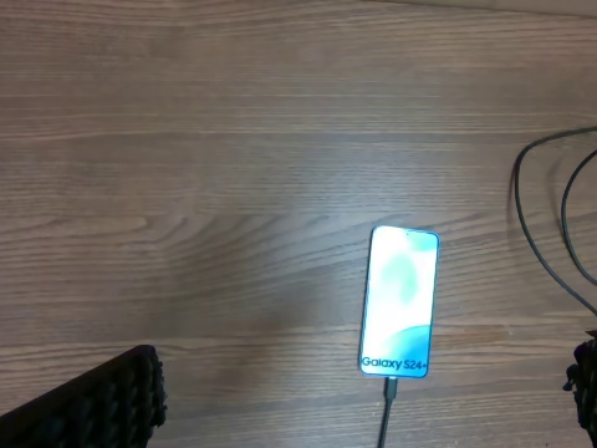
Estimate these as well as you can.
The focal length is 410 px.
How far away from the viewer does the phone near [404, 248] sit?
approximately 44.6 centimeters
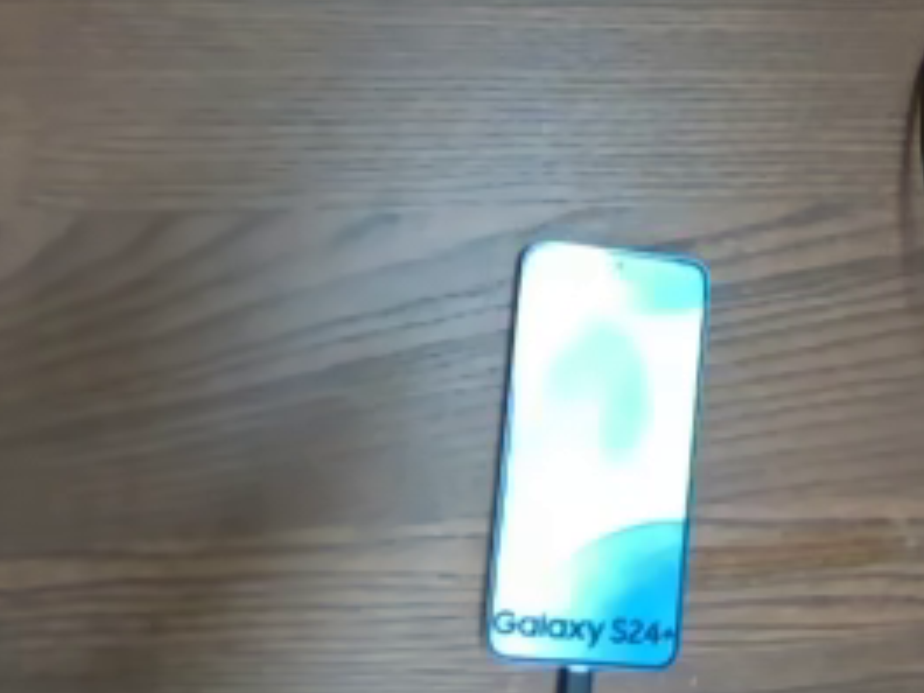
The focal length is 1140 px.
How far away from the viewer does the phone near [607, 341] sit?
approximately 44.5 centimeters
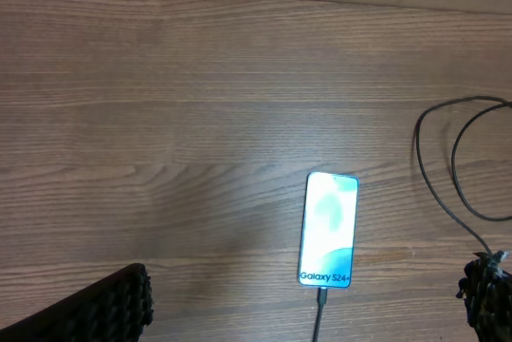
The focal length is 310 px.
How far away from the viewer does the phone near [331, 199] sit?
approximately 44.4 centimeters
